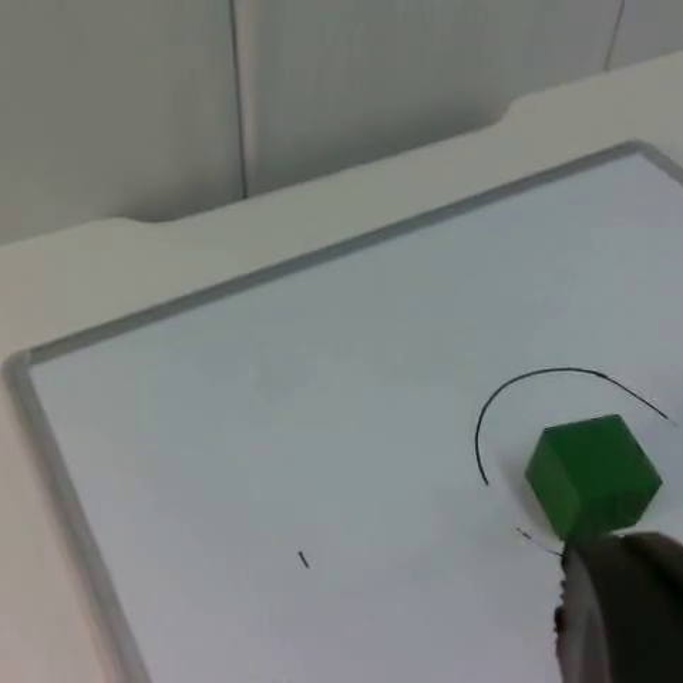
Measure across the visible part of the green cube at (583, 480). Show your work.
Physical size ~ 6.8 cm
Endpoints: (540, 503), (642, 449)
Size in pixels = sqrt((642 - 540)**2 + (503 - 449)**2) = 115 px
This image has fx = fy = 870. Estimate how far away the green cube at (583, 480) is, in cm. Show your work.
Distance = focal length * physical size / size in pixels = 870 * 6.8 / 115 = 51.4 cm
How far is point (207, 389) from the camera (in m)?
0.609
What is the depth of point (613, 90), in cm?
87.6
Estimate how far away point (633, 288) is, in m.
0.671
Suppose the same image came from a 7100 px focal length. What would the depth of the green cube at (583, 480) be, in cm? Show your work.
Distance = focal length * physical size / size in pixels = 7100 * 6.8 / 115 = 419.8 cm
